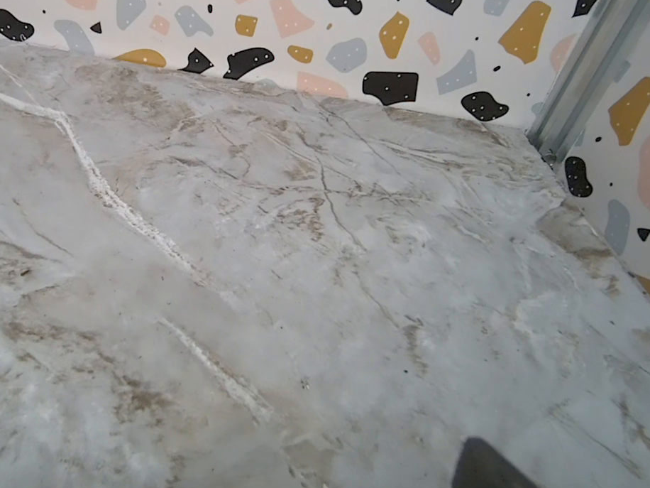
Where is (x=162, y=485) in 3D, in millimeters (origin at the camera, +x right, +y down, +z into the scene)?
(-63, 86, 184)

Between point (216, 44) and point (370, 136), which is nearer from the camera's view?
point (370, 136)

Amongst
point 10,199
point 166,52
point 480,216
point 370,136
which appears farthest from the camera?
point 166,52

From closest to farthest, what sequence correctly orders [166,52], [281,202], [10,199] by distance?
[10,199] → [281,202] → [166,52]

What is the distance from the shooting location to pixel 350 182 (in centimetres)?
36.2

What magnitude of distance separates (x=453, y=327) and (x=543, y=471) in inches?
2.76

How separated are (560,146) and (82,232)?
1.519ft

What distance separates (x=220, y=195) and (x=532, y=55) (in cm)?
34.8

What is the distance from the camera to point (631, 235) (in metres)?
0.46

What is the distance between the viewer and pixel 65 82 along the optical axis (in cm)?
36.0

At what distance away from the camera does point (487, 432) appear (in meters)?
0.25

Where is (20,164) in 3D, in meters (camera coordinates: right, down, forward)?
(-0.200, -0.048, 0.278)

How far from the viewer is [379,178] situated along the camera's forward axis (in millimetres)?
376

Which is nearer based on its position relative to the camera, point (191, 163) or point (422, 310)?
point (422, 310)

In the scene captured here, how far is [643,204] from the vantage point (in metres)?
0.45

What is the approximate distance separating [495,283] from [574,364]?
0.06 metres

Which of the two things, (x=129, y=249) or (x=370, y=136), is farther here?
(x=370, y=136)

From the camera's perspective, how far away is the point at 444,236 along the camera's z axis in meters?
0.34

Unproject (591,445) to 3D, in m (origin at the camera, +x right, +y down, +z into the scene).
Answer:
(0.116, 0.083, 0.262)

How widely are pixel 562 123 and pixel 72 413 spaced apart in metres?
0.49

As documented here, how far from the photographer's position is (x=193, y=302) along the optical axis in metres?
0.25

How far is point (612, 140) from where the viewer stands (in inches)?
19.07

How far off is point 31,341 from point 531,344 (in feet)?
0.85
